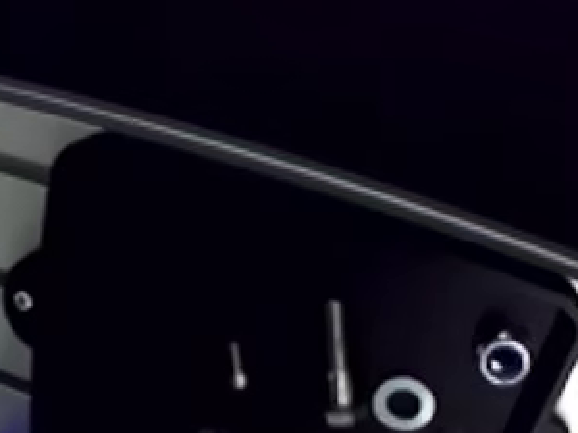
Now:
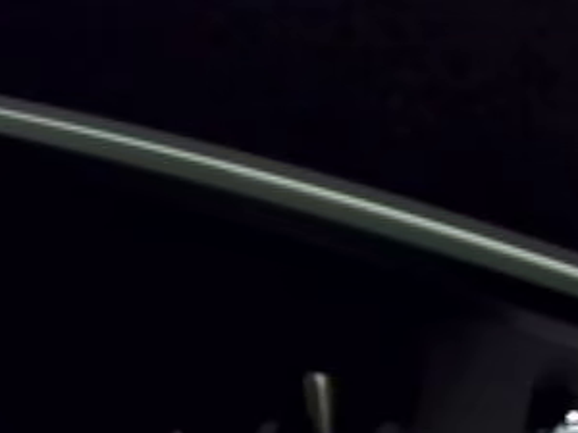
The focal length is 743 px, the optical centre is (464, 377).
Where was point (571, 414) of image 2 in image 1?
[502, 333]
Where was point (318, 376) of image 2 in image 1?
[334, 302]
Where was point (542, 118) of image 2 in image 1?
[528, 116]
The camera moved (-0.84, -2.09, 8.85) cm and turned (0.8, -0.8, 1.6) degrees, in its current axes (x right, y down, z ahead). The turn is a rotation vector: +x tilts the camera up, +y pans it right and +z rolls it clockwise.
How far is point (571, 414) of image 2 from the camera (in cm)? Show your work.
Same point in image 1: (502, 333)
Lens distortion: small
Without the rotation = (502, 333) rotated by (-0.8, 0.8, -1.6) degrees = (511, 342)
Disparity in y = 342 - 414 = -72 px
Pixels from centre = 342 - 377 = -35 px
Depth = (focal length * move down - pixels from centre * move ahead) / disparity = (743 * (-2.09) - (-35) * 8.85) / (-72) = (-1552.87 - (-309.75)) / (-72) = -1243.12 / (-72) = 17.3 cm
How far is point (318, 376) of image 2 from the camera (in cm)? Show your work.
Same point in image 1: (334, 302)
Lens distortion: small
Without the rotation = (334, 302) rotated by (-0.8, 0.8, -1.6) degrees = (343, 316)
Disparity in y = 316 - 376 = -60 px
Pixels from centre = 316 - 377 = -61 px
Depth = (focal length * move down - pixels from centre * move ahead) / disparity = (743 * (-2.09) - (-61) * 8.85) / (-60) = (-1552.87 - (-539.85)) / (-60) = -1013.02 / (-60) = 16.9 cm
